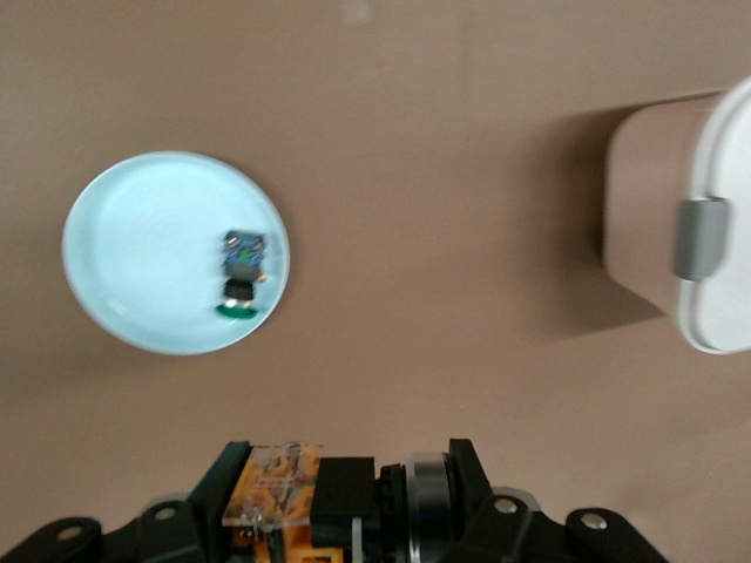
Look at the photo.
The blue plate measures 7.5 in across.
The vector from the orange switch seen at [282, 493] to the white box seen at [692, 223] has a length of 14.4 in.
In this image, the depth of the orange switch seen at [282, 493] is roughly 5.0 in.
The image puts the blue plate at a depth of 16.2 in.
